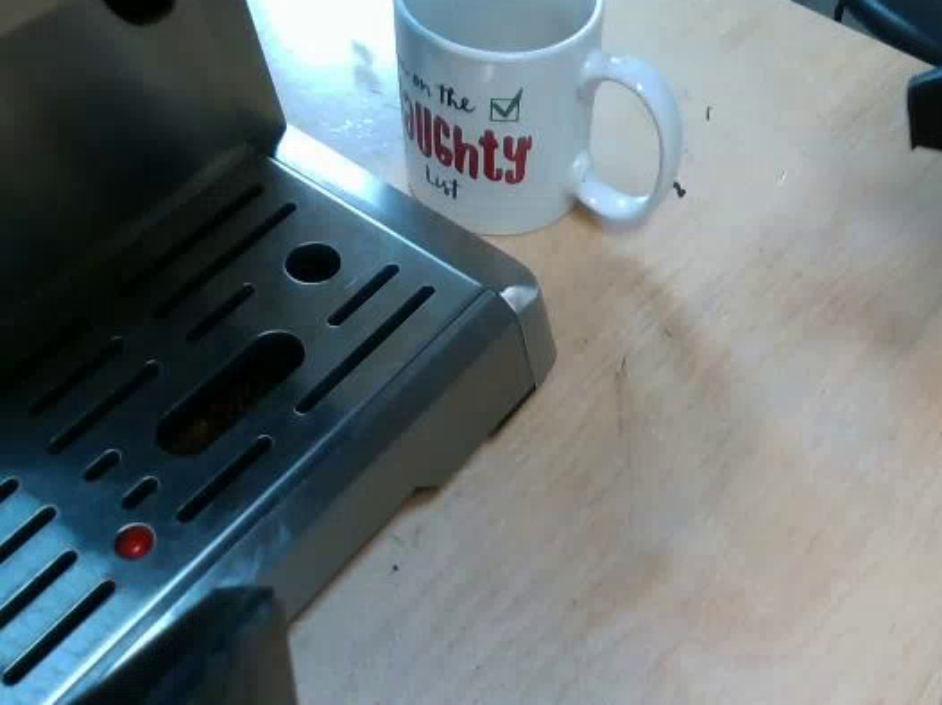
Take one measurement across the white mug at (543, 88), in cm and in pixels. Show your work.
Actual size ~ 10.4 cm
Edge pixels: (400, 98), (661, 80)
Apparent size = sqrt((661 - 400)**2 + (98 - 80)**2) = 262 px
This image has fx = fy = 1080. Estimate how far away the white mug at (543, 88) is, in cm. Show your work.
Distance = focal length * actual size / apparent size = 1080 * 10.4 / 262 = 42.9 cm
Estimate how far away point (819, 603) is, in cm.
38.2
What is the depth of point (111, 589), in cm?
30.4
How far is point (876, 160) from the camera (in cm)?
51.9
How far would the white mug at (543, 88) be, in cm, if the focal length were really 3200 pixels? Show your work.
Distance = focal length * actual size / apparent size = 3200 * 10.4 / 262 = 127.0 cm
